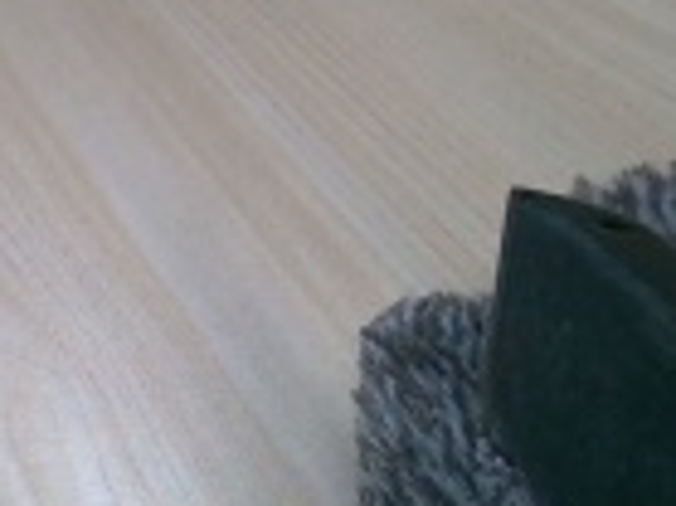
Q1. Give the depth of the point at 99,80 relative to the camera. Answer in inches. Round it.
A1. 9 in

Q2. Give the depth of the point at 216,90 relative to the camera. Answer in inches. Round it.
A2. 8 in

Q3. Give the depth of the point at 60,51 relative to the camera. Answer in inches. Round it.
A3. 9 in

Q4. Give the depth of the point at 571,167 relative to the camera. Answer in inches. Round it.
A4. 7 in

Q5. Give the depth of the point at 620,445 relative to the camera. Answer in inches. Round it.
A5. 3 in

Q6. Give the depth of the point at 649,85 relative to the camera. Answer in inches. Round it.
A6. 7 in

